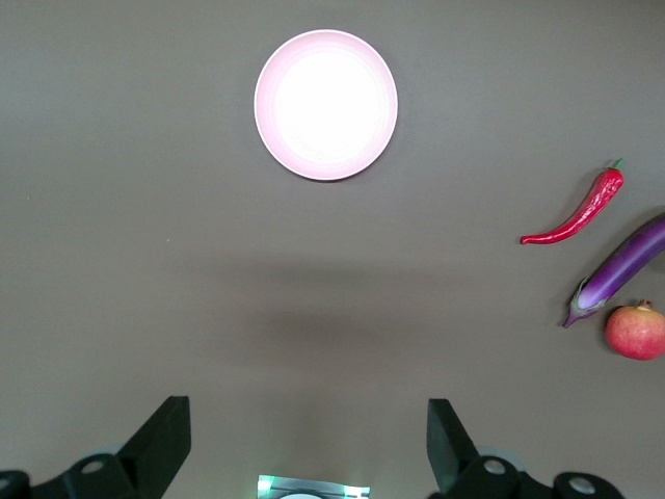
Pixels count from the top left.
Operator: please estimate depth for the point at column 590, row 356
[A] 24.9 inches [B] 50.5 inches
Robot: A
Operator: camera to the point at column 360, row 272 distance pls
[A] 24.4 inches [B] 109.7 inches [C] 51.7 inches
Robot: A
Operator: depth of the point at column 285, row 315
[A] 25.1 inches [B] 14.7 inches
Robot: A
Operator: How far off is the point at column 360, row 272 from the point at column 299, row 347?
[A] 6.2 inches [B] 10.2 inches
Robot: A
